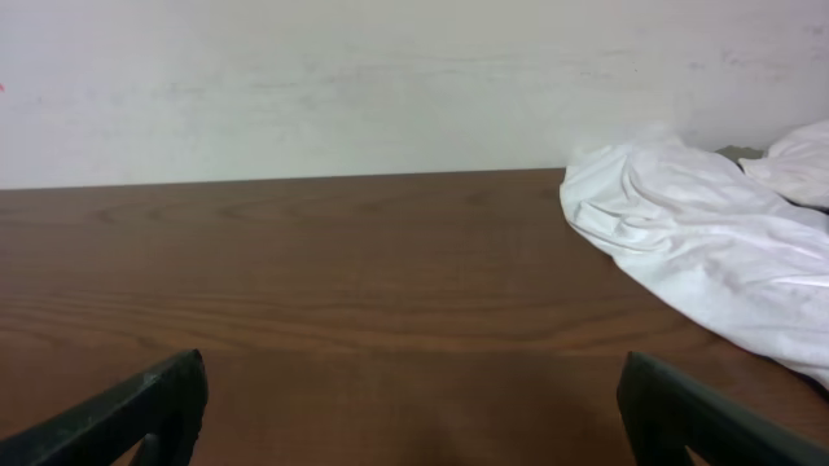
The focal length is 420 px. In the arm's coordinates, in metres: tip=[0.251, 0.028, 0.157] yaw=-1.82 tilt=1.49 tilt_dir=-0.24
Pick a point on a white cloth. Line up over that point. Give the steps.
White cloth: pixel (704, 234)
Where the gripper would land: below the picture
Offset right in the picture ≈ 0.239 m
Offset up in the picture ≈ 0.252 m
Picture right, in the arm's axes = (cos(yaw), sin(yaw)) = (cos(-1.82), sin(-1.82)) = (-0.247, -0.969)
Picture up, in the arm's axes = (-sin(yaw), cos(yaw)) = (0.969, -0.247)
Move = offset right × picture right + offset up × picture up = 0.239 × (-0.247, -0.969) + 0.252 × (0.969, -0.247) = (0.185, -0.294) m
Target = tip + move = (0.251, 0.028) + (0.185, -0.294) = (0.436, -0.266) m
Distance to move = √(0.185² + (-0.294)²) = 0.347 m
Lined up to begin with (within 0.02 m)? 0.347 ≥ 0.02, so no
